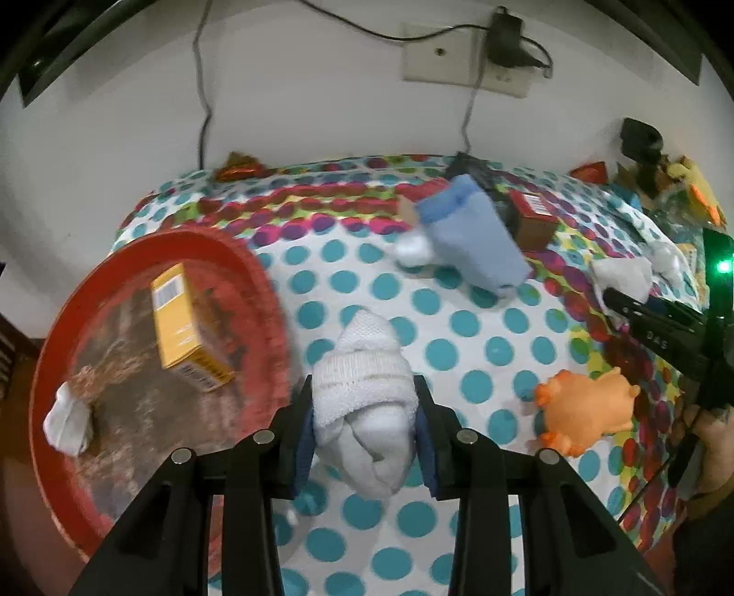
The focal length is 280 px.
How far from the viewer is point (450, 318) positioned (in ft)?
0.693

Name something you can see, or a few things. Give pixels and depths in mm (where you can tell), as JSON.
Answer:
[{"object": "orange rubber toy", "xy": [583, 413], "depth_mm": 122}, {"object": "light blue sock", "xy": [477, 239], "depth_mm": 190}, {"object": "polka-dot tablecloth", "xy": [459, 321], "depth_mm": 209}, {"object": "yellow box", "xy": [184, 321], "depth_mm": 154}, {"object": "worn red tray", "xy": [64, 330]}, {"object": "rolled white sock", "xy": [365, 404], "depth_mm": 94}]

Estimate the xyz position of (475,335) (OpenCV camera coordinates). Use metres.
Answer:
(0.082, 0.019, 0.202)

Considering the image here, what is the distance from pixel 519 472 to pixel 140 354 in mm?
284

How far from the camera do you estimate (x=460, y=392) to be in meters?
0.179

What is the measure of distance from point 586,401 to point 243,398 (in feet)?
0.739

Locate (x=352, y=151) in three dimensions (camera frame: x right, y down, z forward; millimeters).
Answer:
(-19, -221, 347)

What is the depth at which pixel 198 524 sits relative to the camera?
0.149 feet

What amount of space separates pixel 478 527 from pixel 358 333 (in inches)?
3.44

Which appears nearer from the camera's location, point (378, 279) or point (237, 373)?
point (237, 373)

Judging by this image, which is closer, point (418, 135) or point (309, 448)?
point (309, 448)

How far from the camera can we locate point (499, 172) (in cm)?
33.5

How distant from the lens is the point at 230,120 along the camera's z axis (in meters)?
0.283

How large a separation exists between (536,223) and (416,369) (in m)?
0.176

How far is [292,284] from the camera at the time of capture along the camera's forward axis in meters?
0.233

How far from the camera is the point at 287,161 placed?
35.2 centimetres

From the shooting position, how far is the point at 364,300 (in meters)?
0.222

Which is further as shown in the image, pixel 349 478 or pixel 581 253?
pixel 581 253
